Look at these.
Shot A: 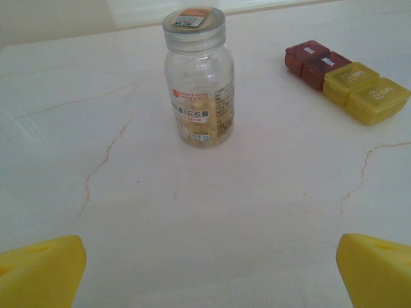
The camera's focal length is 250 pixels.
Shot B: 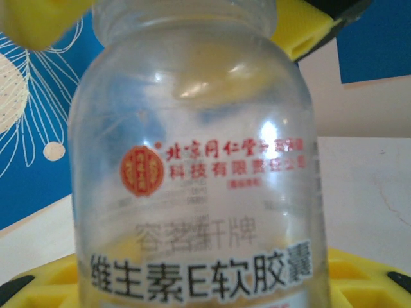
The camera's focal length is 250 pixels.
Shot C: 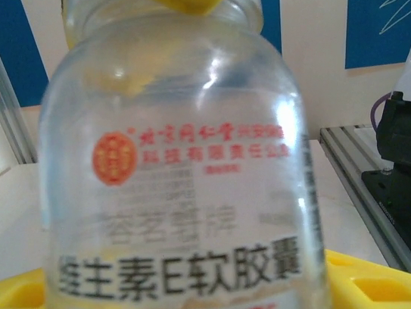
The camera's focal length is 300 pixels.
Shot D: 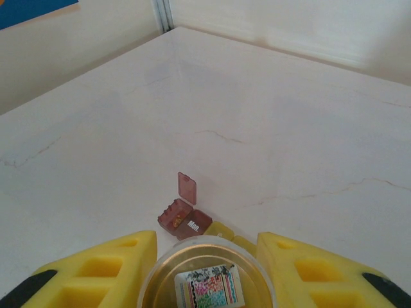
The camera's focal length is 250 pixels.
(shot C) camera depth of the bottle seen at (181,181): 5.8 centimeters
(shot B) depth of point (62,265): 6.6 centimeters
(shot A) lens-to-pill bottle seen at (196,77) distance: 16.4 centimeters
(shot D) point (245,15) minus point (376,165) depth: 27.0 centimeters
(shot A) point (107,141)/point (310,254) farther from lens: Point (107,141)
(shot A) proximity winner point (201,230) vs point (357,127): Point (201,230)
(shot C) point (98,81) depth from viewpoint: 6.1 centimeters
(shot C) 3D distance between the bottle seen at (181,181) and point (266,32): 59.8 centimeters
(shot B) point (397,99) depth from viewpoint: 58.8 centimeters
